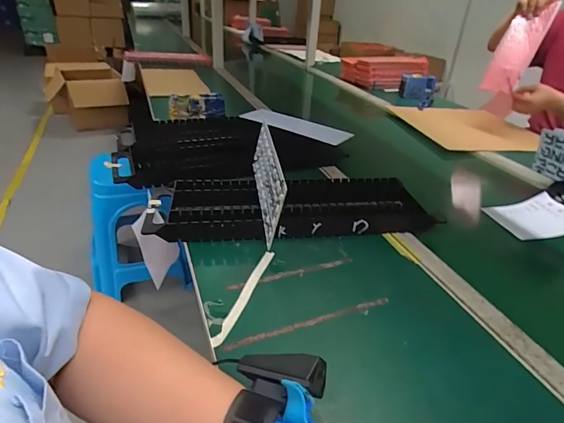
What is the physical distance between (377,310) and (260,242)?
19.4 centimetres

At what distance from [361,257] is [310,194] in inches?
6.91

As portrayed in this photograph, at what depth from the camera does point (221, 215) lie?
56.2 cm

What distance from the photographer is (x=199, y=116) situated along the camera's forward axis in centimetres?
95.2

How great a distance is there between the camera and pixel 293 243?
564 millimetres

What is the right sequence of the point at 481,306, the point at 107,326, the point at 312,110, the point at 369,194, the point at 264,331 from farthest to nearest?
the point at 312,110, the point at 369,194, the point at 481,306, the point at 264,331, the point at 107,326

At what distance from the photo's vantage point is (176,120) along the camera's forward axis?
939mm

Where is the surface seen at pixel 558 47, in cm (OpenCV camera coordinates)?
(90.9, -53.8, 123.1)

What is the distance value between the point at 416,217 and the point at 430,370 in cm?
26.5

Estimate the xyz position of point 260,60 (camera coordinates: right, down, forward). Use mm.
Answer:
(-142, -995, 2513)

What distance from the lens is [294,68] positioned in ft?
6.25

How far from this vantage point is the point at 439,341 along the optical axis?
1.371 ft

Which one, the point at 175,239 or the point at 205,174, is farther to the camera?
the point at 205,174

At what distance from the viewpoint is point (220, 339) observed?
406 millimetres

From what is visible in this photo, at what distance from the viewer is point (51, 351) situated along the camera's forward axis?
274 mm

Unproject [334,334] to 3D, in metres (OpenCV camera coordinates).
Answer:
(0.058, 0.135, 0.419)

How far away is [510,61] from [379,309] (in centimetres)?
94.7

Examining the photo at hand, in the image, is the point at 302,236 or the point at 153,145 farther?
the point at 153,145

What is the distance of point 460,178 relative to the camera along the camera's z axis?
1.32 m

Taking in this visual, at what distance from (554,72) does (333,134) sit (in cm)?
88.7

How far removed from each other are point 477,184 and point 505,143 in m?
0.19

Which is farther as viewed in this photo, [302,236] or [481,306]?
[302,236]

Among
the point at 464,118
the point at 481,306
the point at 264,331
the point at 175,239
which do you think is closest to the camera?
the point at 264,331
